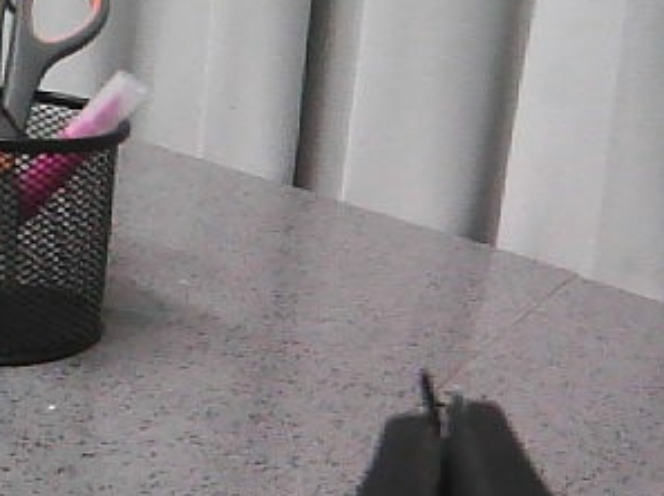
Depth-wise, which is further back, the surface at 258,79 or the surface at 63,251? surface at 258,79
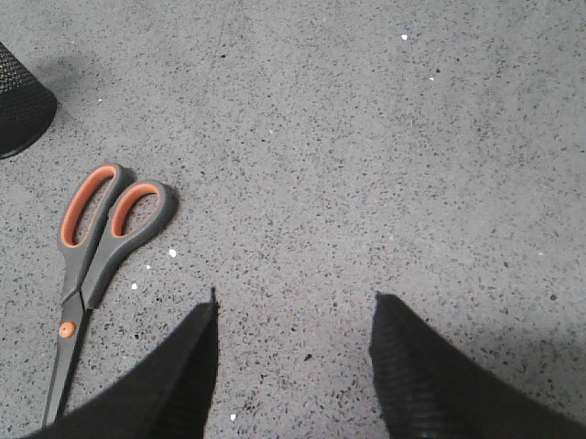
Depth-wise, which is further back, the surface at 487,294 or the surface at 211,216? surface at 211,216
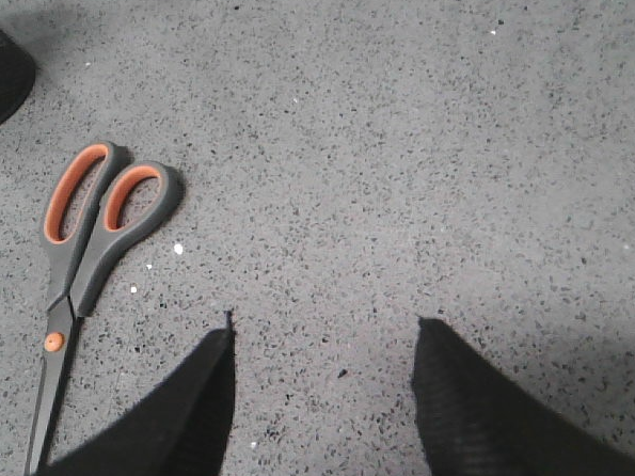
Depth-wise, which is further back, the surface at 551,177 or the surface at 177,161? surface at 177,161
